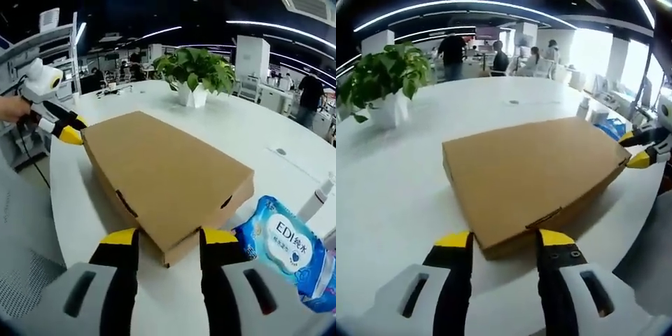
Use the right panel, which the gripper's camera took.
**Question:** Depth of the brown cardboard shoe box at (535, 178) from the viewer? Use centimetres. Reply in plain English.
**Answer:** The brown cardboard shoe box at (535, 178) sits about 14.6 centimetres away.

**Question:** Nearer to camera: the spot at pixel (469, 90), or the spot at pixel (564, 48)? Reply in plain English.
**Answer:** The spot at pixel (469, 90) is in front.

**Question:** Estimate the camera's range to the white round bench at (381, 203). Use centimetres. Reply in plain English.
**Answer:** 20.7 centimetres or so.

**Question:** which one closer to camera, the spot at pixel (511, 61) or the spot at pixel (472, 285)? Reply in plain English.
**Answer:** Pretty sure it's the spot at pixel (472, 285).

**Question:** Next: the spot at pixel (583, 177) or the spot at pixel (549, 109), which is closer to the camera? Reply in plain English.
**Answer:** the spot at pixel (583, 177)

